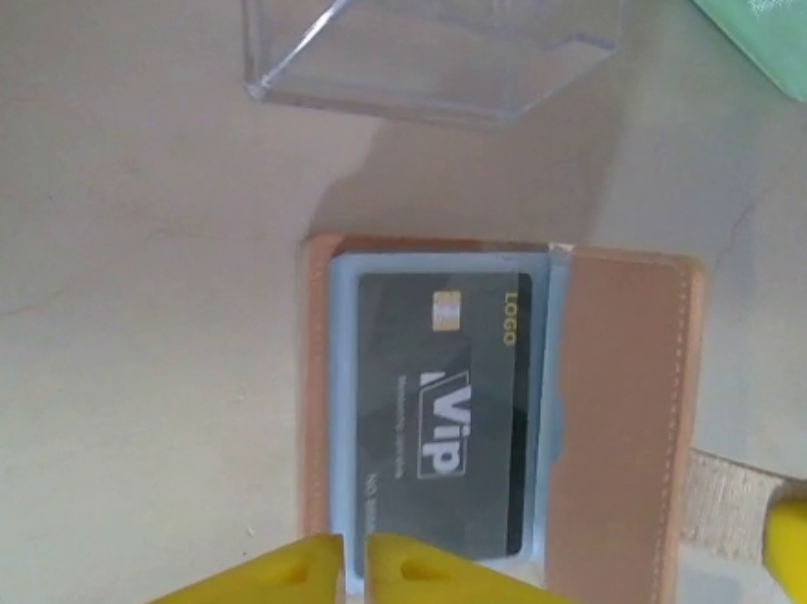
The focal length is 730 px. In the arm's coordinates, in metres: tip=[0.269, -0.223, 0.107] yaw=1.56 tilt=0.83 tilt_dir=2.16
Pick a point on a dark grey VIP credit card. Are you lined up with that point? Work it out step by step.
Dark grey VIP credit card: at (442, 408)
Spot straight below the gripper: (84, 456)
Gap right in the image: about 0.083 m
Gap up in the image: about 0.005 m
Image right, in the arm's axes = (cos(yaw), sin(yaw)) = (cos(1.56), sin(1.56)) = (0.011, 1.000)
Image up, in the arm's axes = (-sin(yaw), cos(yaw)) = (-1.000, 0.011)
Move = gap right * image right + gap up * image up = 0.083 * (0.011, 1.000) + 0.005 * (-1.000, 0.011) = (-0.004, 0.083) m
Goal = tip + move = (0.269, -0.223) + (-0.004, 0.083) = (0.265, -0.140) m
Distance to move = sqrt((-0.004)^2 + 0.083^2) = 0.083 m
Lined up (within 0.02 m)? 0.083 >= 0.02, so no
